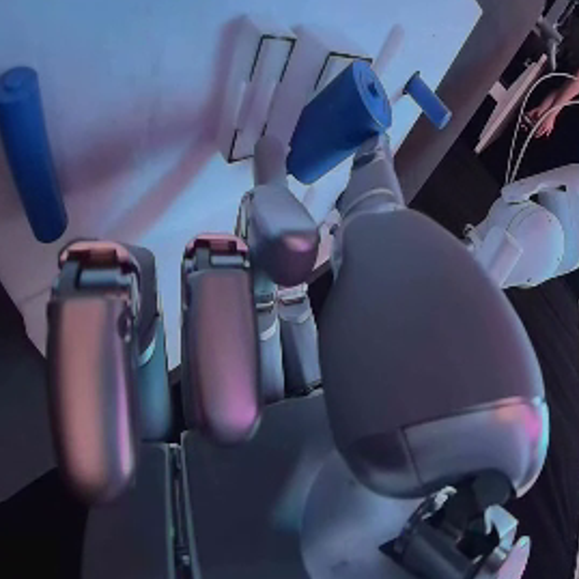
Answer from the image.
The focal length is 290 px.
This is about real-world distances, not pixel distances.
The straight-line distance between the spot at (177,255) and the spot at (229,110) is 3.7 inches.
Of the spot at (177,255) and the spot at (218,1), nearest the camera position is the spot at (218,1).
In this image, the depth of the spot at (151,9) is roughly 2.7 inches.
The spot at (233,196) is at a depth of 7.1 inches.
